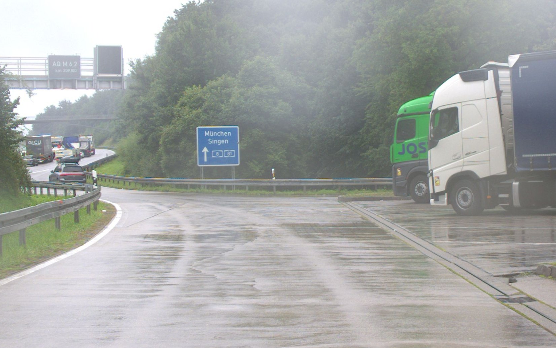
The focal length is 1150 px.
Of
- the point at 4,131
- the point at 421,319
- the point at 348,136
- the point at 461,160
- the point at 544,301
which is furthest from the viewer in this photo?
the point at 348,136

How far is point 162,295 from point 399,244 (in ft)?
30.7

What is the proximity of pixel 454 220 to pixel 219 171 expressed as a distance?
141 ft

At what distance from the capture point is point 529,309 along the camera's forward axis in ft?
39.5

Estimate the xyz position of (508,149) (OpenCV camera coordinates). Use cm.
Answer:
(588, -62, 2933)

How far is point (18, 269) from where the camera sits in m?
16.2

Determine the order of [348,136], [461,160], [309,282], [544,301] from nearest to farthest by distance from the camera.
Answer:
1. [544,301]
2. [309,282]
3. [461,160]
4. [348,136]

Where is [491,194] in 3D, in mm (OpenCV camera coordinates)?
(5501, 523, 29628)

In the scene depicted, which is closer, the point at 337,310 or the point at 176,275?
the point at 337,310

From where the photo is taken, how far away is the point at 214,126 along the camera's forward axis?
7139 cm

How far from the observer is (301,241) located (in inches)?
878

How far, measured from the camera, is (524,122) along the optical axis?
94.3 feet

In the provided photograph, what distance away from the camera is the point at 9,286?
14162 millimetres

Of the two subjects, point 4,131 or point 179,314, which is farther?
point 4,131

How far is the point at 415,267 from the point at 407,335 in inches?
245

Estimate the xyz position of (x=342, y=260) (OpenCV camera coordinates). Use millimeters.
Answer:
(1037, 1379, 18491)

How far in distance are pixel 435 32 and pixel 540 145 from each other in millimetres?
14642

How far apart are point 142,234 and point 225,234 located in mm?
1760

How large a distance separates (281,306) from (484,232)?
18.7 metres

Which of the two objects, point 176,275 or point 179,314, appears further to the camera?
point 176,275

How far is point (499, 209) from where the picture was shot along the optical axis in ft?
97.5

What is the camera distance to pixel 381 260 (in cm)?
1795

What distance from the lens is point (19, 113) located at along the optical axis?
37415 millimetres
